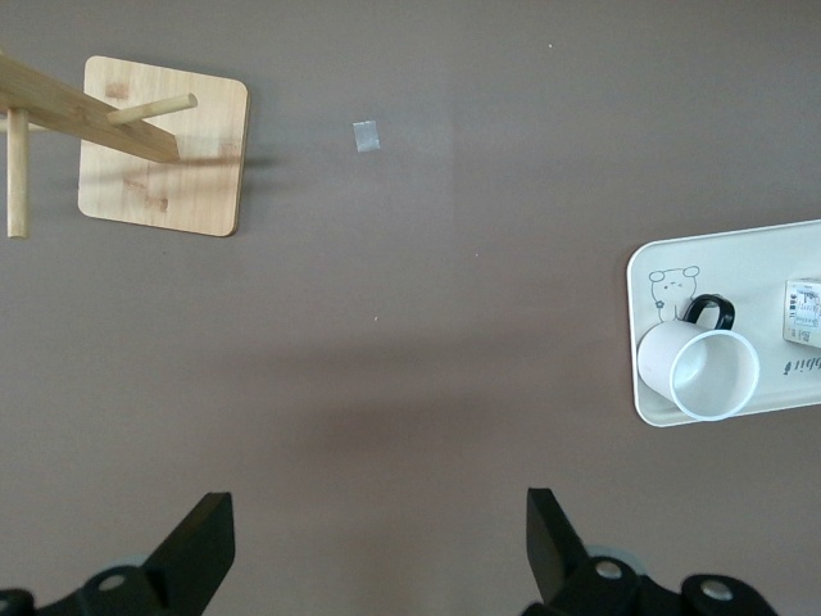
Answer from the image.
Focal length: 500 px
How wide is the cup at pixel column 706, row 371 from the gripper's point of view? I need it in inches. 3.8
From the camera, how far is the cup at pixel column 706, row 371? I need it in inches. 22.7
